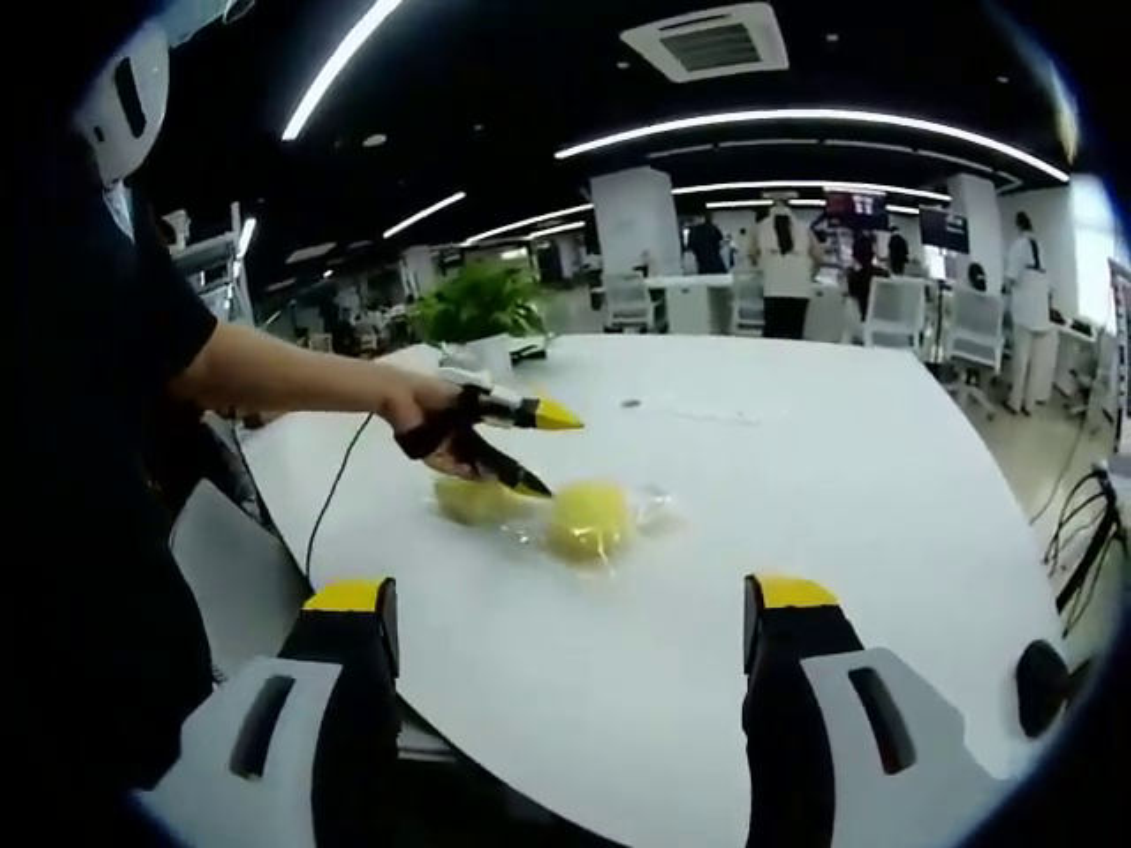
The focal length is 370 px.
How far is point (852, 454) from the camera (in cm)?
41.1
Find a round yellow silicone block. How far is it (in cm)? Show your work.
Location: (591, 520)
Opposite edges: (550, 521), (630, 521)
Span in the image = 630 - 550 = 80 px
Physical span ~ 8.1 cm
Distance from the camera = focal length * physical span / span in the image = 370 * 8.1 / 80 = 37.5 cm
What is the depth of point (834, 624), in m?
0.066
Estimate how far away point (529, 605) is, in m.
0.311
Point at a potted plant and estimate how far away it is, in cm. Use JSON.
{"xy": [485, 304], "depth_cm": 87.0}
